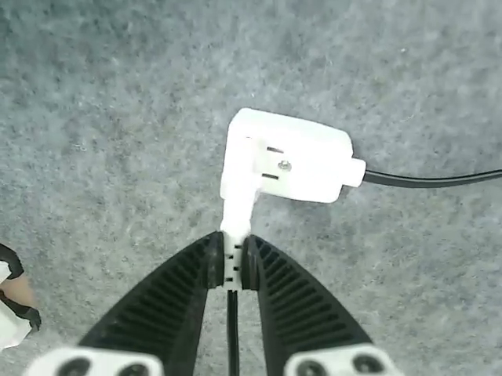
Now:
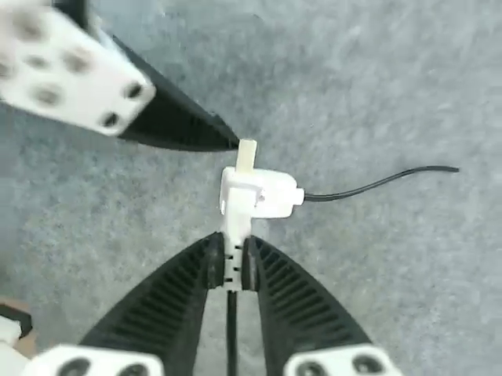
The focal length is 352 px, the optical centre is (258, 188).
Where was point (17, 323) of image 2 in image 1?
[5, 264]
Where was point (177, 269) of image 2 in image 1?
on the gripper
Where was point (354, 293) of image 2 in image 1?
[428, 317]
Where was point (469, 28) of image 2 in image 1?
out of view
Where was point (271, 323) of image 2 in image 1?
on the gripper
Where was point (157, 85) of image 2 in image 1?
moved
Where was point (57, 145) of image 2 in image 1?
[7, 54]
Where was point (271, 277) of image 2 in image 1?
on the gripper
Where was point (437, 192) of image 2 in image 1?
out of view
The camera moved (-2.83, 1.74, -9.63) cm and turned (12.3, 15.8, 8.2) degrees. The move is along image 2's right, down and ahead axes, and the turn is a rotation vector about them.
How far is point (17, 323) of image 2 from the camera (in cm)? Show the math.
Same point in image 1: (5, 264)
Lens distortion: small
Corrected for the turn = (5, 264) rotated by (-12.3, -15.8, -8.2) degrees = (-199, 450)
Parallax in x = -199 - 17 = -216 px
Pixels from centre = -199 - 258 = -457 px
Depth = (focal length × move right - pixels from centre × move ahead) / parallax = (352 × (-2.83) - (-457) × (-9.63)) / (-216) = (-996.16 - 4400.91) / (-216) = -5397.07 / (-216) = 25.0 cm
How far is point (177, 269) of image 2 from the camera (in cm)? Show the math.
Same point in image 1: it moves with the camera, so can't triangulate
Depth by eye ≈ 10.8 cm
